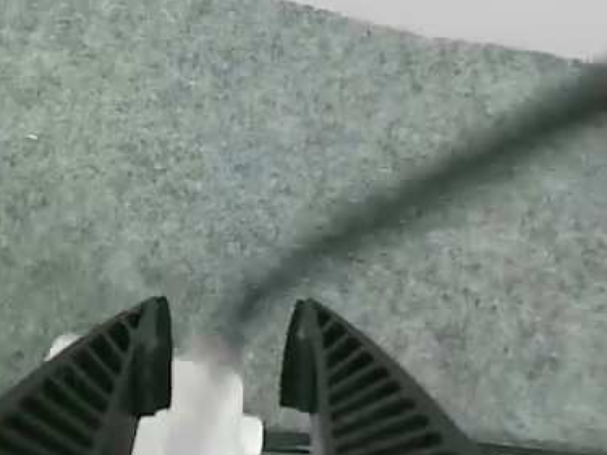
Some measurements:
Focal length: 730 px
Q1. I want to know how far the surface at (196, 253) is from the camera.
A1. Its depth is about 238 millimetres.

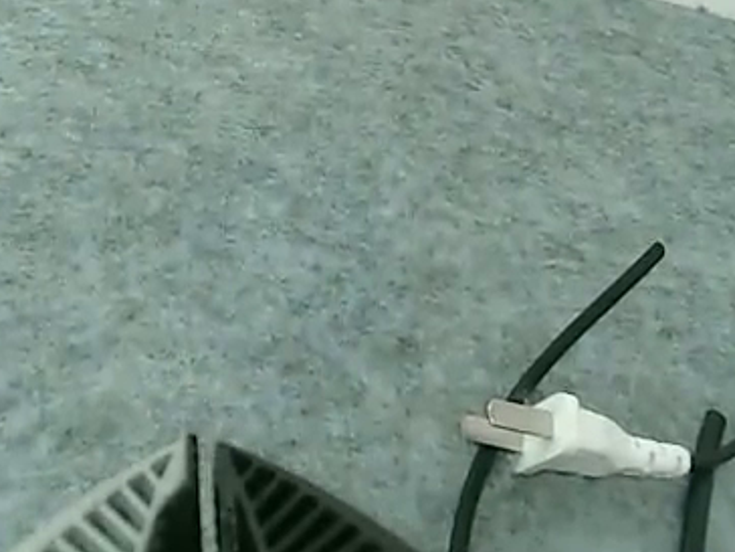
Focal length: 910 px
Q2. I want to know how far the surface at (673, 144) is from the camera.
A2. Its depth is about 340 millimetres.

